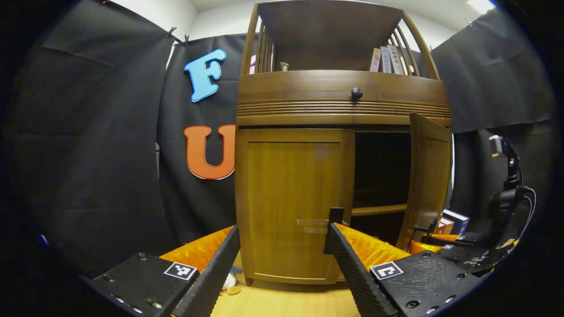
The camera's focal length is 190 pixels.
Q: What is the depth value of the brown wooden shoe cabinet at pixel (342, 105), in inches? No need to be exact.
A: That's 14in.
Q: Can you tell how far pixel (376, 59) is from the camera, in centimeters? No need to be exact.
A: 51cm or so.
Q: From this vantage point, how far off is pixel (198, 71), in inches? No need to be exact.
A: It's about 32in away.
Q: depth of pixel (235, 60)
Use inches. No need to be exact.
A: Somewhere near 33in.
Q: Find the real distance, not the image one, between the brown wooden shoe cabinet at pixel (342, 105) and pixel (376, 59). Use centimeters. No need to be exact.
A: Looks like 40cm.
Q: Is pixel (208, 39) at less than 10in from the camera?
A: nope
